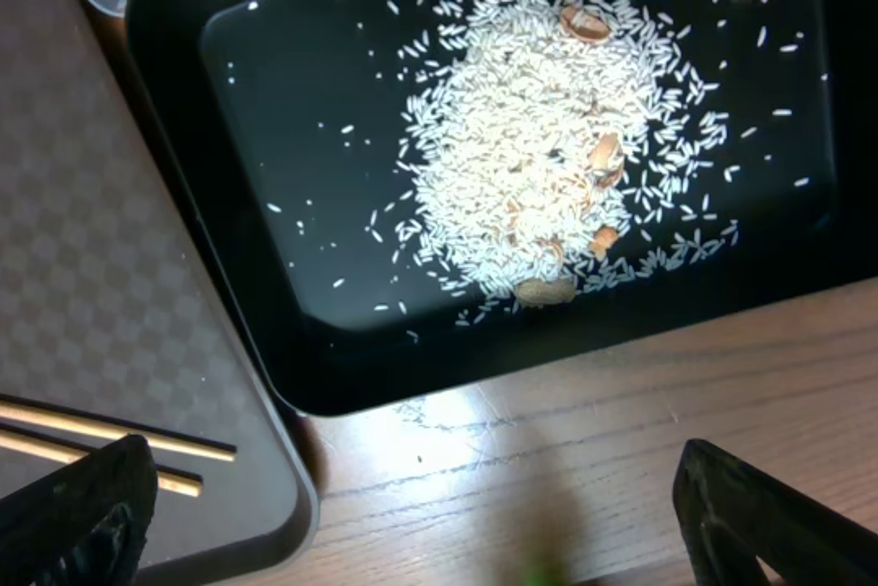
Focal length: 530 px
How far forward until the jaws are level with the black tray at (833,233) (centimetres)?

Around 15.5 centimeters to go.

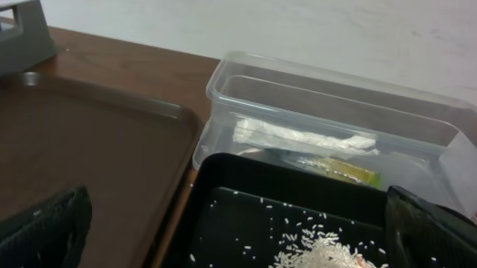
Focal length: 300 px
How far forward until the jaws are level with the black tray at (228,226) (centimetres)?

Around 13.7 centimeters to go.

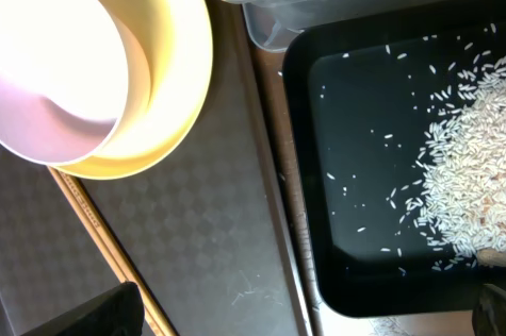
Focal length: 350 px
How far forward until the jaws are level with the yellow plate at (168,20) (centimetres)?

Around 20.3 centimeters to go.

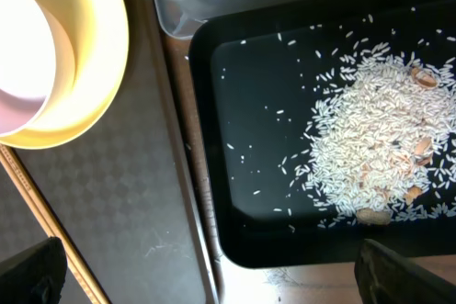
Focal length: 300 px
How far forward until the jaws are level with the black tray at (261,83) (centimetres)?

Around 17.6 centimeters to go.

